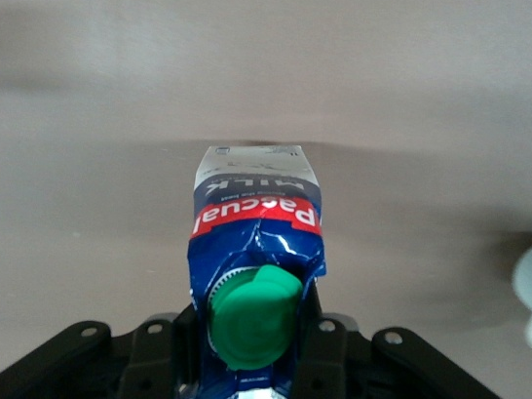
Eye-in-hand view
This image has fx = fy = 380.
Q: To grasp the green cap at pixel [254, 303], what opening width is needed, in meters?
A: 0.028 meters
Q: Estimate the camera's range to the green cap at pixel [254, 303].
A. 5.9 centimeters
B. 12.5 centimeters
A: B
